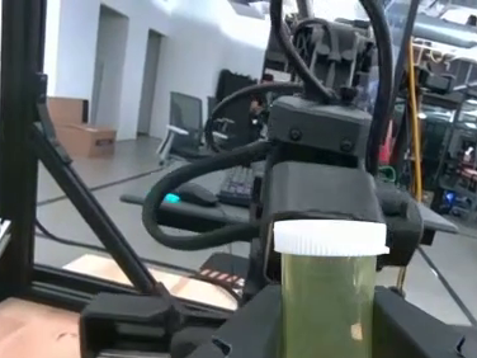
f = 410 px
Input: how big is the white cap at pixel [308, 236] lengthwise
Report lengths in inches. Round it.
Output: 1 inch
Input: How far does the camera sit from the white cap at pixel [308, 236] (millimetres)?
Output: 88 millimetres
